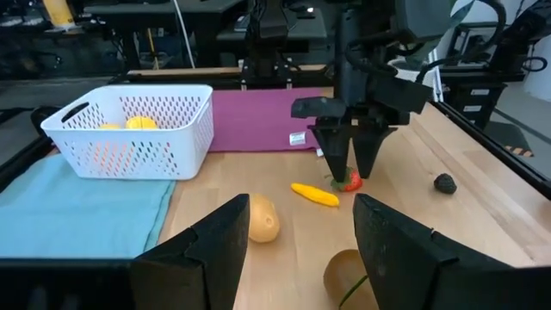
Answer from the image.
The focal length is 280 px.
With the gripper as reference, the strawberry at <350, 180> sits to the right.
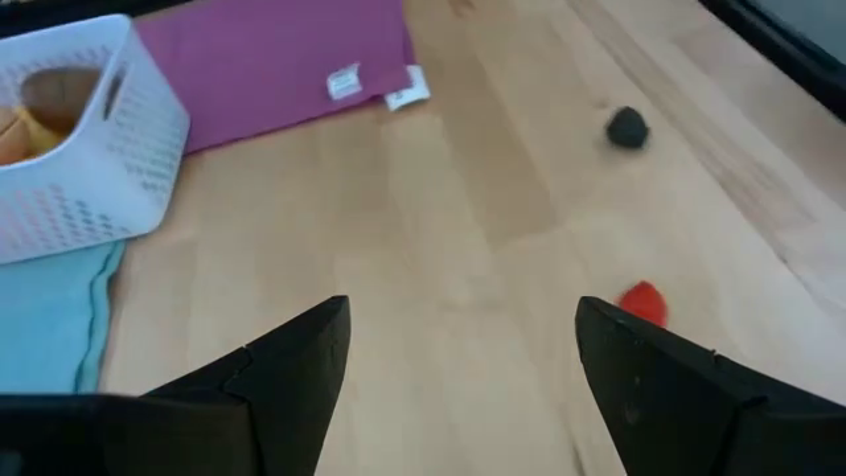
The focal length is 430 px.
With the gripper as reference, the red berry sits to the right.
